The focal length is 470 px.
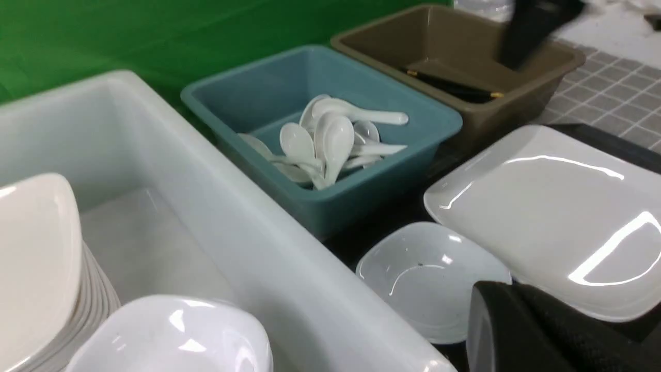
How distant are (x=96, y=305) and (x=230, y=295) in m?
0.12

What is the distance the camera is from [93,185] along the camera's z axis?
0.57m

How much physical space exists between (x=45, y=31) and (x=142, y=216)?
0.23 metres

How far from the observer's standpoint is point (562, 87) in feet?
2.42

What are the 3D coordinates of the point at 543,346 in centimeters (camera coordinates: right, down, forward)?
(3.9, 2.9, 8.8)

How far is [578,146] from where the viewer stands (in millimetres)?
589

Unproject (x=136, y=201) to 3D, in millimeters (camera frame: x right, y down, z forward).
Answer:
(-249, 12, 595)

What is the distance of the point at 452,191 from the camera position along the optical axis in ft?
1.82

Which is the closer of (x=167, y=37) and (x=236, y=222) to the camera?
(x=236, y=222)

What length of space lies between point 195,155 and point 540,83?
0.43 meters

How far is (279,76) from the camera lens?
0.68 metres

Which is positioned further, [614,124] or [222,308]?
[614,124]

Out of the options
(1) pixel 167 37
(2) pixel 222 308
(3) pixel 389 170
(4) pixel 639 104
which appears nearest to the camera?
(2) pixel 222 308

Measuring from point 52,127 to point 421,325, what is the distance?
440 mm

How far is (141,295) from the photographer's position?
0.48m

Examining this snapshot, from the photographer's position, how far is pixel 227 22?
623 millimetres

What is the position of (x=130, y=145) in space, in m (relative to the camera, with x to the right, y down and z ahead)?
(-0.244, -0.056, 0.566)

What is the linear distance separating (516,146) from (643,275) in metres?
0.21

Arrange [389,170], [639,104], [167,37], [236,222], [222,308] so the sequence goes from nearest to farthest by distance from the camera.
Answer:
[222,308] → [236,222] → [389,170] → [167,37] → [639,104]

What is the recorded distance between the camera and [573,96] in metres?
0.71

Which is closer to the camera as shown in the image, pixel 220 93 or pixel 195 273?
pixel 195 273

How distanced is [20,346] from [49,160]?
0.830ft

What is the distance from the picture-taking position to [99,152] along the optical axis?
55.5cm
